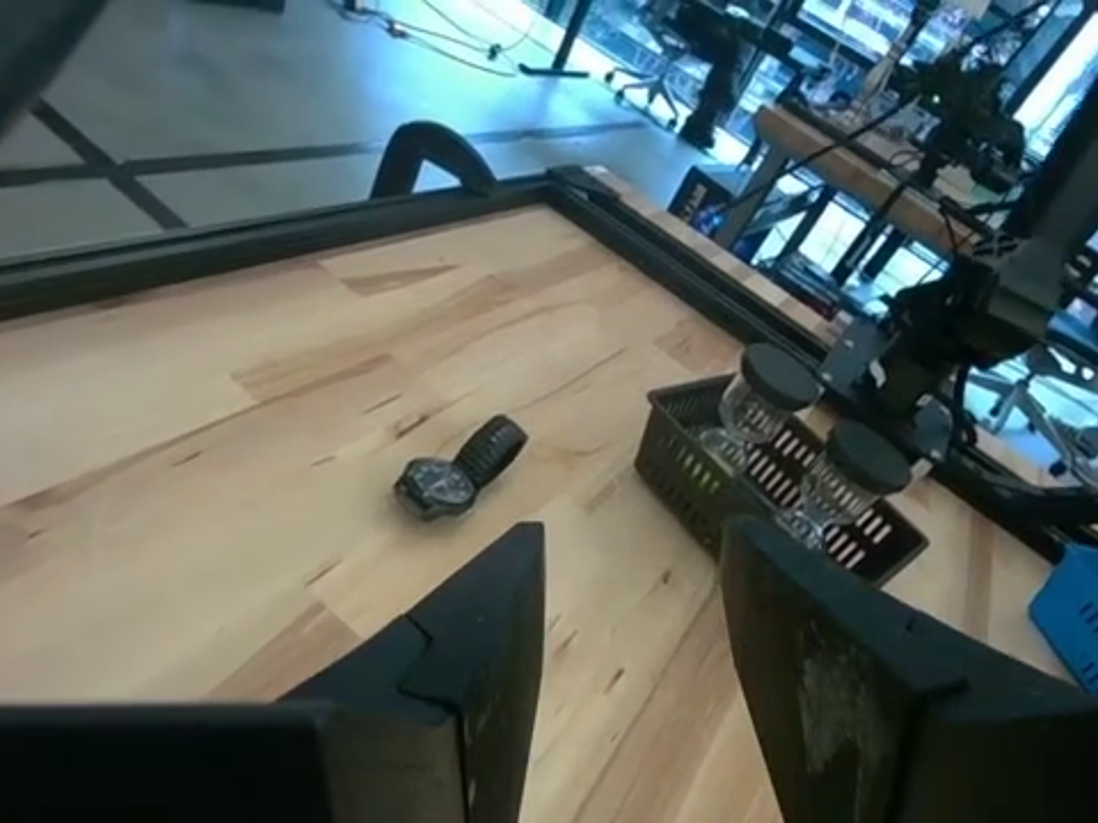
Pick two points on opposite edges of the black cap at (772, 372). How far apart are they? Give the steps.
True span: about 4.3 cm
Endpoints: (745, 353), (812, 401)
Span in the image = sqrt((812 - 745)^2 + (401 - 353)^2) = 82 px
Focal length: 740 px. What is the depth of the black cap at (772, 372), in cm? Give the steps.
Distance = focal length * true span / span in the image = 740 * 4.3 / 82 = 38.8 cm
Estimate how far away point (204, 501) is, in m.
0.306
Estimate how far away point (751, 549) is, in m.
0.092
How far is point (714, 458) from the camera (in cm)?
40.6
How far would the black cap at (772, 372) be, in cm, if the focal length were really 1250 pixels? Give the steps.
Distance = focal length * true span / span in the image = 1250 * 4.3 / 82 = 65.5 cm
